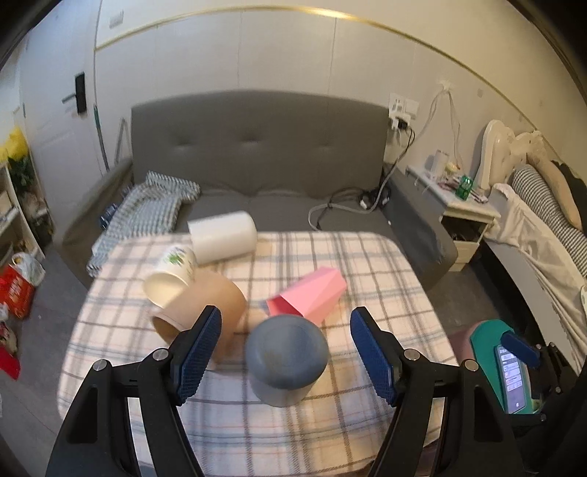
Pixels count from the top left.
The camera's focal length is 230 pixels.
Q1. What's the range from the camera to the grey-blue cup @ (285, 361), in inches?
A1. 6 inches

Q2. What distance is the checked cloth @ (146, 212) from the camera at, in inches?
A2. 27 inches

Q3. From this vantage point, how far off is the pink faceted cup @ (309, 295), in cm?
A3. 25 centimeters

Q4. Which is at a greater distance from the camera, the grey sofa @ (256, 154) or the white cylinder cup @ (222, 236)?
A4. the grey sofa

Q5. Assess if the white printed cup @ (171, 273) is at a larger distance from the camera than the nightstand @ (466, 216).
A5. no

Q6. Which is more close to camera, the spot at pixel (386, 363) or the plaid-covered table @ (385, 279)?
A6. the spot at pixel (386, 363)

